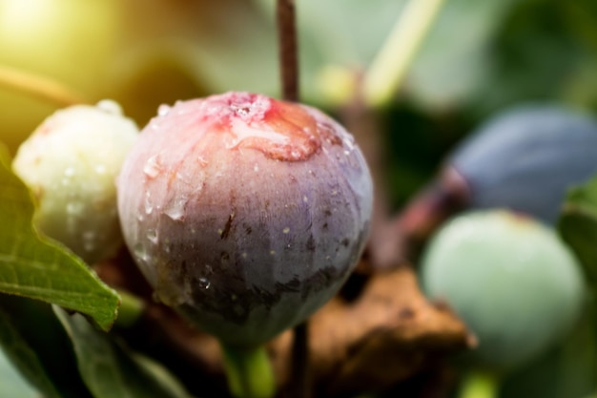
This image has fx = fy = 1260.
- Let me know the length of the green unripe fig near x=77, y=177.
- 2.8 centimetres.
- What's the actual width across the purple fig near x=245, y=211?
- I'd say 4.4 centimetres.
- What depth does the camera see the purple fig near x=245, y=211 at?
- 21.4 centimetres, roughly.
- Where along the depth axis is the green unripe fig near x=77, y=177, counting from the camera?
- Depth: 24.1 centimetres.
